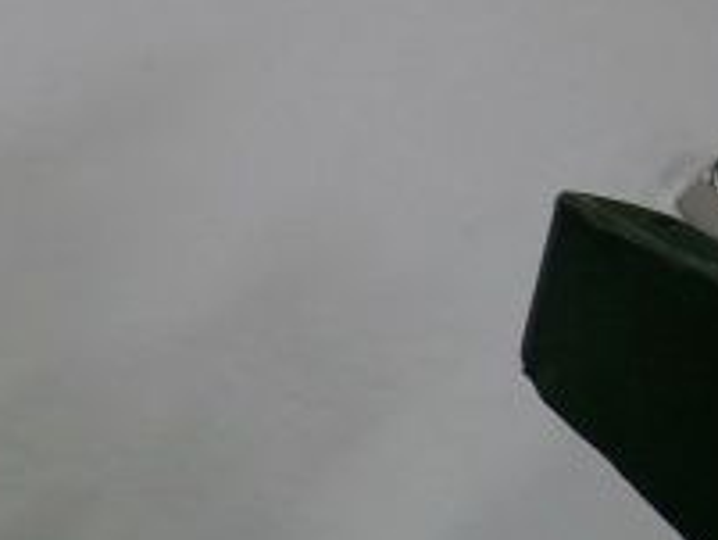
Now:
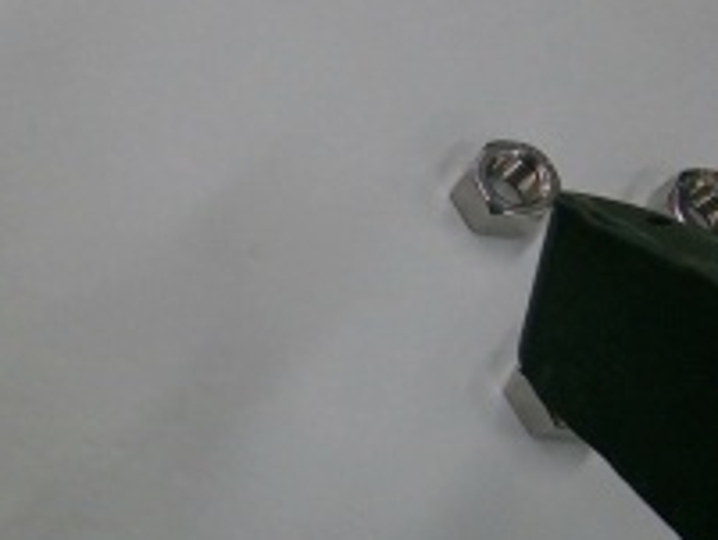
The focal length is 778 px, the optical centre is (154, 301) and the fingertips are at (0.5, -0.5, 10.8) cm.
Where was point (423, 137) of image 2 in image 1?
[645, 146]
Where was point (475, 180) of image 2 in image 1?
[715, 186]
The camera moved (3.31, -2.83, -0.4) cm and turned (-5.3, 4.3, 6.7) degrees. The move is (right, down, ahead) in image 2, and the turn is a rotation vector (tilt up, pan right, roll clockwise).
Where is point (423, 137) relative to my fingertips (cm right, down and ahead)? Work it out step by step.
Match in image 1: (645, 146)
Lens distortion: small
Without the rotation = (645, 146) rotated by (5.3, -4.3, -6.7) degrees = (553, 25)
Parallax in x = 553 - 423 = 130 px
Pixels from centre = 553 - 154 = 399 px
Depth = (focal length × move right - pixels from centre × move ahead) / parallax = (778 × 3.31 - 399 × (-0.4)) / 130 = (2575.18 - (-159.6)) / 130 = 2734.78 / 130 = 21.0 cm
Right of the camera = (x - centre x) × depth / focal length = (423 - 154) × 21.0 / 778 = 7.3 cm
Down from the camera = (y - centre y) × depth / focal length = (137 - 301) × 21.0 / 778 = -4.4 cm
Offset = (right, down, depth) - fingertips = (7.3, -4.4, 21.0) - (0.5, -0.5, 10.8) = (6.8, -3.9, 10.2) cm
If I closed now, would that point be between the fingertips? no
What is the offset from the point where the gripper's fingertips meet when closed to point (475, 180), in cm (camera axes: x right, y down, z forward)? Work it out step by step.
Match in image 1: (715, 186)
Lens distortion: small
Without the rotation = (715, 186) rotated by (5.3, -4.3, -6.7) degrees = (621, 59)
Parallax in x = 621 - 475 = 146 px
Pixels from centre = 621 - 154 = 467 px
Depth = (focal length × move right - pixels from centre × move ahead) / parallax = (778 × 3.31 - 467 × (-0.4)) / 146 = (2575.18 - (-186.8)) / 146 = 2761.98 / 146 = 18.9 cm
Right of the camera = (x - centre x) × depth / focal length = (475 - 154) × 18.9 / 778 = 7.8 cm
Down from the camera = (y - centre y) × depth / focal length = (180 - 301) × 18.9 / 778 = -2.9 cm
Offset = (right, down, depth) - fingertips = (7.8, -2.9, 18.9) - (0.5, -0.5, 10.8) = (7.3, -2.4, 8.1) cm
If I closed now, would that point be between the fingertips? no
